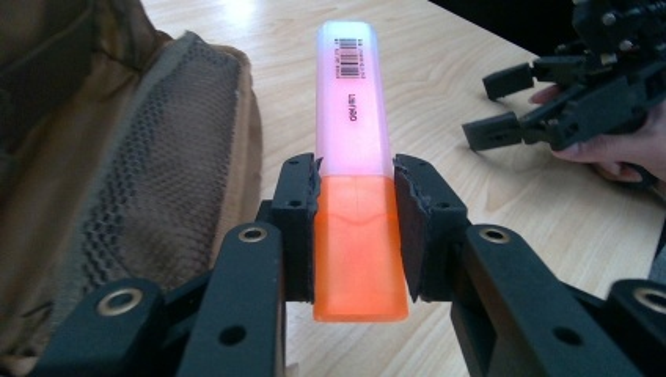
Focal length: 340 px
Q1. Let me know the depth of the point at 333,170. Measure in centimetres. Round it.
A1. 10 cm

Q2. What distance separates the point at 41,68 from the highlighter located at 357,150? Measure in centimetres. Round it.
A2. 17 cm

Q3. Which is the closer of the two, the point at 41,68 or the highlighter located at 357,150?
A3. The highlighter located at 357,150

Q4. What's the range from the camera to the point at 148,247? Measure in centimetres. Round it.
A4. 13 cm

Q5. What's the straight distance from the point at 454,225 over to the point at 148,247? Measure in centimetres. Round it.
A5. 11 cm

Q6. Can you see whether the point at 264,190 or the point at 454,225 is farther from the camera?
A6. The point at 264,190

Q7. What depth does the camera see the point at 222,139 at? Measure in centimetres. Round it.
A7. 18 cm

